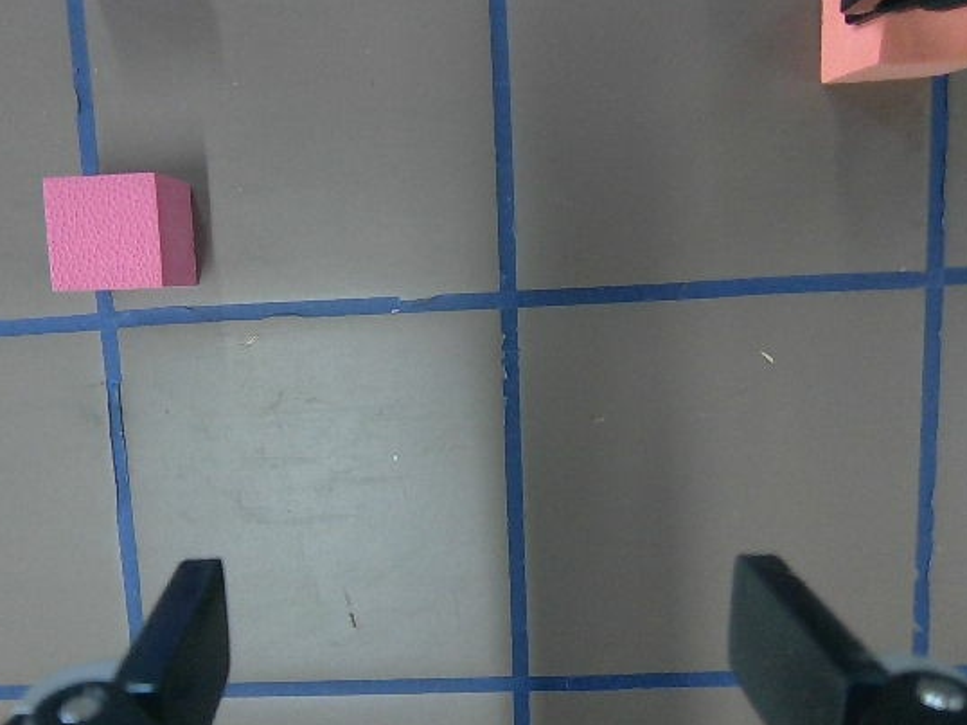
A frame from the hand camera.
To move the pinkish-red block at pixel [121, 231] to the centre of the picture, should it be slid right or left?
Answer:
right
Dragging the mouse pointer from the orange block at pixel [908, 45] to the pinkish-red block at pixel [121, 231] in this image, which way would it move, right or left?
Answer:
left
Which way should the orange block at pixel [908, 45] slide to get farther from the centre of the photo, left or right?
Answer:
right
